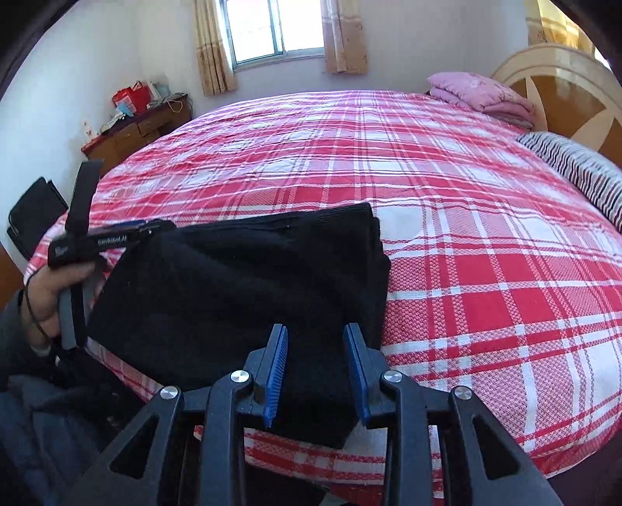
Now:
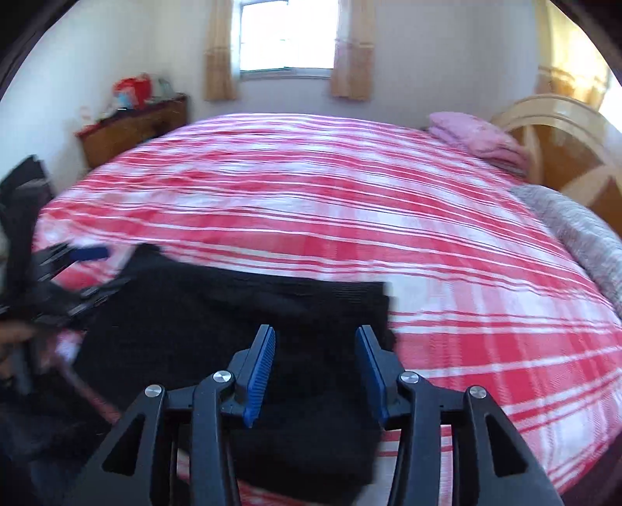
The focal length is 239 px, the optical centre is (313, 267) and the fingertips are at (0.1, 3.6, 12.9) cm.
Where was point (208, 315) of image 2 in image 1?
[207, 263]
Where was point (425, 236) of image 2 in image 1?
[422, 176]
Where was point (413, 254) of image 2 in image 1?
[409, 190]
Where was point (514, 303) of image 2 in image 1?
[520, 228]
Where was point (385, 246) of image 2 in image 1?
[381, 186]
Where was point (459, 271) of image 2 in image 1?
[457, 200]
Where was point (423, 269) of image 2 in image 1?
[418, 201]
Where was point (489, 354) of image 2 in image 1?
[494, 273]
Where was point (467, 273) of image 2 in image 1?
[466, 202]
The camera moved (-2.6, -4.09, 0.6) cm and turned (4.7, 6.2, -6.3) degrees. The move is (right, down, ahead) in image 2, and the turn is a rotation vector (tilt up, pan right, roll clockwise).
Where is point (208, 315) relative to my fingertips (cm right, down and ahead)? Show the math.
Match in image 1: (207, 263)
Lens distortion: too large to triangulate
Depth by eye ≈ 16.4 cm
Right of the camera ≈ -7.8 cm
Down from the camera ≈ 3.6 cm
From the fingertips = (right, down, depth) - fingertips = (-7.8, 3.6, 16.4) - (0.1, 3.6, 12.9) = (-7.9, 0.0, 3.5) cm
Between the fingers? no
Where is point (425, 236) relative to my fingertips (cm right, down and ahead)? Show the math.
Match in image 1: (422, 176)
Lens distortion: too large to triangulate
Depth by eye ≈ 29.7 cm
Right of the camera ≈ 15.2 cm
Down from the camera ≈ -4.2 cm
From the fingertips = (right, down, depth) - fingertips = (15.2, -4.2, 29.7) - (0.1, 3.6, 12.9) = (15.1, -7.8, 16.8) cm
Between the fingers? no
